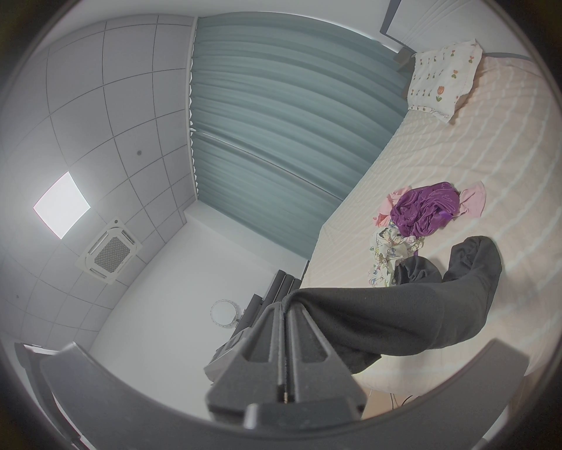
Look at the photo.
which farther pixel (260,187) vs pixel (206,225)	Pixel (206,225).
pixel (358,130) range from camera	1.28 metres.
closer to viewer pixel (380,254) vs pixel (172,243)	Pixel (380,254).
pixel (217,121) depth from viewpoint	1.74 metres.
